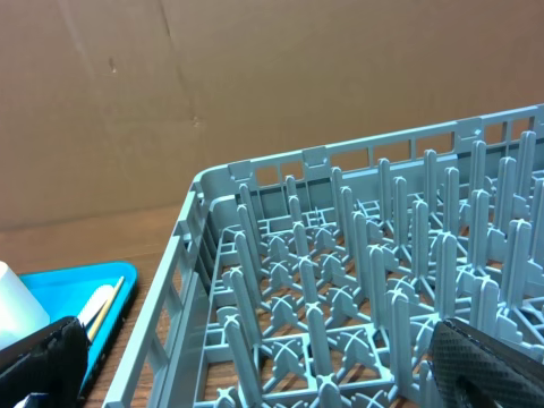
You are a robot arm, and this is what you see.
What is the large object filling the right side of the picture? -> A grey dish rack
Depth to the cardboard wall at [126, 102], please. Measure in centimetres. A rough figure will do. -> 57
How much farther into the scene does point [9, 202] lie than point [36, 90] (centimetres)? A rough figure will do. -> 9
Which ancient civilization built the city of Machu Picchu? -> Machu Picchu was built by the Inca.
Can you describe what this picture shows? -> A grey plastic dish rack with rows of upright prongs stands beside a blue tray holding a few items, with a plain brown backdrop behind and black gripper fingers at the lower edges.
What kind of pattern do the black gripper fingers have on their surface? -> They have a fine, ridged texture.
